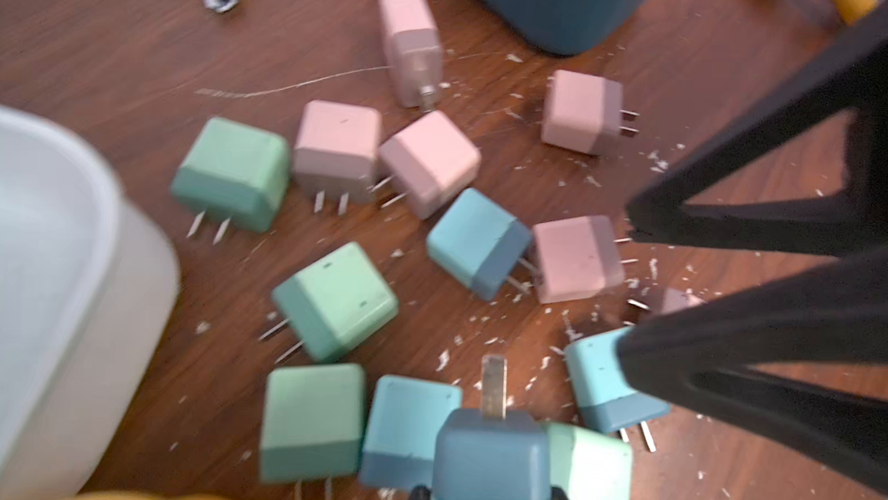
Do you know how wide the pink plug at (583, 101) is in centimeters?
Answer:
5.1
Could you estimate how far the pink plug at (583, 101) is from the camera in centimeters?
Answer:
23.7
